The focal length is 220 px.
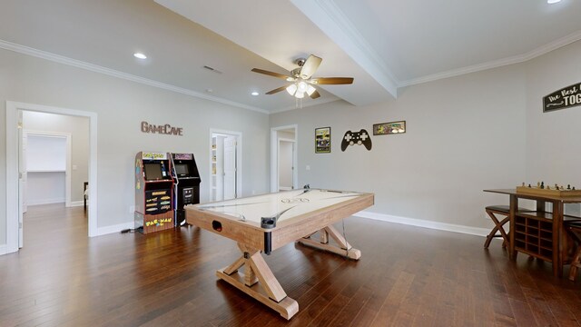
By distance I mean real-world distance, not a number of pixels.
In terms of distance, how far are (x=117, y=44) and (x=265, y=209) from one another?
299 centimetres

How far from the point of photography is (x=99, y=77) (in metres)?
3.72

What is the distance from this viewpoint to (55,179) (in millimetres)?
6605

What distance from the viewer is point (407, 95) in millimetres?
4320

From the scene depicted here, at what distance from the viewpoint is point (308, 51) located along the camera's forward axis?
2586 millimetres

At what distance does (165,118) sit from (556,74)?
20.6ft

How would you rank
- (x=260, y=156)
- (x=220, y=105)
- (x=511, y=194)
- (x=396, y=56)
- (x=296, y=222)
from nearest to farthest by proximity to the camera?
(x=296, y=222), (x=511, y=194), (x=396, y=56), (x=220, y=105), (x=260, y=156)

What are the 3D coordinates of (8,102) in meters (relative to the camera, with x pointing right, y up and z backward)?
(-3.79, 0.82, -2.98)

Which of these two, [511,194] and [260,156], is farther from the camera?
[260,156]

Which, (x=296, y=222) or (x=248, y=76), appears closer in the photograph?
(x=296, y=222)

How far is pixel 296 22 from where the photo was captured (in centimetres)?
205

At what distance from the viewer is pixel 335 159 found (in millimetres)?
5363

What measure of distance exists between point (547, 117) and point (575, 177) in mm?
852

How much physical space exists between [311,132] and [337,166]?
1.15 m

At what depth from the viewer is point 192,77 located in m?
4.10

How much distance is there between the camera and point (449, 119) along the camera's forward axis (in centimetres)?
391

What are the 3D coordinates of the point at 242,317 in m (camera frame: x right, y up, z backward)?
(-0.38, -1.23, -1.77)

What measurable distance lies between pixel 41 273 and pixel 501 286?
15.7 ft

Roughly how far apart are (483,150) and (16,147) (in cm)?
695

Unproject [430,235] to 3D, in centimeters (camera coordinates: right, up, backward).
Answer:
(233, -120, -368)

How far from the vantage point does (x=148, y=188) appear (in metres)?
3.87

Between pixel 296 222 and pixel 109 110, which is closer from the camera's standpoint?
pixel 296 222

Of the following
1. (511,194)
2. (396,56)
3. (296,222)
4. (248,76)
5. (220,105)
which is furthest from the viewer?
(220,105)
